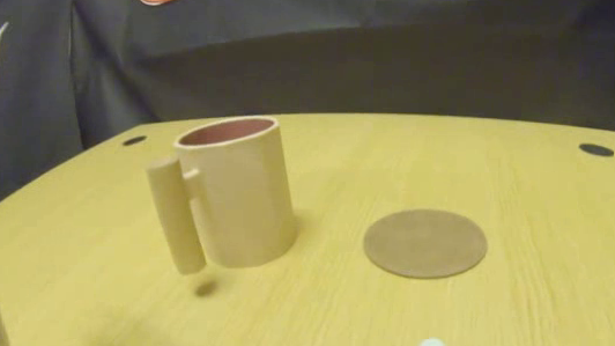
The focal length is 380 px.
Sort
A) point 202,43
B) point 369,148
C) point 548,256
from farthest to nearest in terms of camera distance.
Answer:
1. point 202,43
2. point 369,148
3. point 548,256

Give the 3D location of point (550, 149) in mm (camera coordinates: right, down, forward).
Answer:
(347, -51, 457)

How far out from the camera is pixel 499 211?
30.2 cm

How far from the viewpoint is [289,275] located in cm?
25.5

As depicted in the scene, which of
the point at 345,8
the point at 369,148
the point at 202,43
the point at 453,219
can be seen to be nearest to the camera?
the point at 453,219

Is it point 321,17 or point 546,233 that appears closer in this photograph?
point 546,233

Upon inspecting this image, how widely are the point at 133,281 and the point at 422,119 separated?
556 mm

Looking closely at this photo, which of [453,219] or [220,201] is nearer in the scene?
[220,201]

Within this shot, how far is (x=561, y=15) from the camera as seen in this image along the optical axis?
490 mm

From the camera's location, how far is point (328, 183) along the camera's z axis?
411mm

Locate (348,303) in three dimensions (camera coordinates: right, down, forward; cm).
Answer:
(2.3, 9.1, 21.7)

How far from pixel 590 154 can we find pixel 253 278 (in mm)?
501

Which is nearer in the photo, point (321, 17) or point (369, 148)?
point (369, 148)

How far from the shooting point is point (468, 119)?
2.092 feet

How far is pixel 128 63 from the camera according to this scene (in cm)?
91.3

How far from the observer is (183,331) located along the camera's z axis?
8.34 inches

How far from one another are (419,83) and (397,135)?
0.558ft

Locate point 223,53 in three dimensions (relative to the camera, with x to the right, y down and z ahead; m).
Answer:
(-0.202, -0.303, 0.789)

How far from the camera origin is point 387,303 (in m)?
0.211

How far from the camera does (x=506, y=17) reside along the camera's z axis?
53.9 cm

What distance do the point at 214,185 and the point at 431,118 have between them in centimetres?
51.2

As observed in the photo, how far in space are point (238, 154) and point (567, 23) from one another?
612mm

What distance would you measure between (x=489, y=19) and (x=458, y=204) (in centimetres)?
45.1
